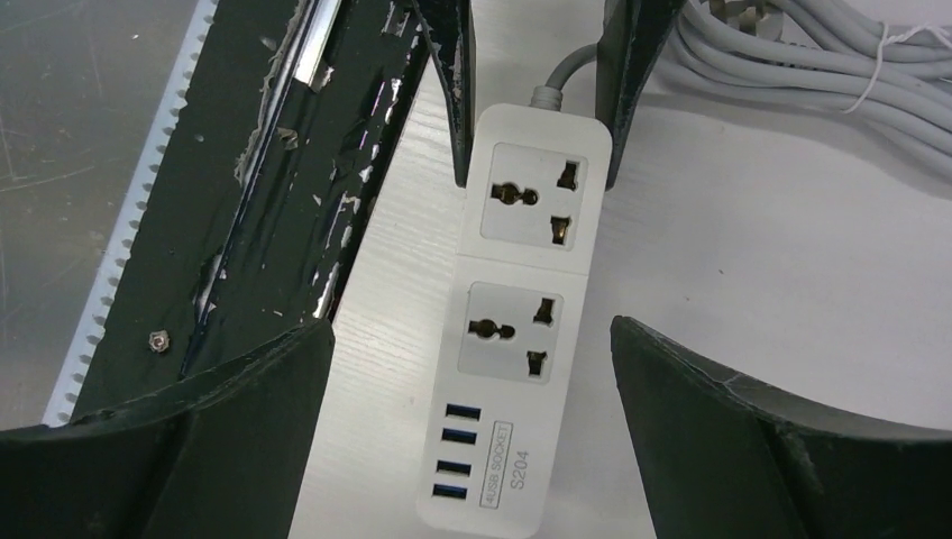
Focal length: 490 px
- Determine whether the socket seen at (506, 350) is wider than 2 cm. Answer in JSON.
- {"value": true}
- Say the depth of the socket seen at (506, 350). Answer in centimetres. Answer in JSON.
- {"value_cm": 17.6}
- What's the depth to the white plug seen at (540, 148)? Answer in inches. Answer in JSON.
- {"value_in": 6.7}
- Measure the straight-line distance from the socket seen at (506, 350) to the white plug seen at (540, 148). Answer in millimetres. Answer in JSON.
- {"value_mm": 73}
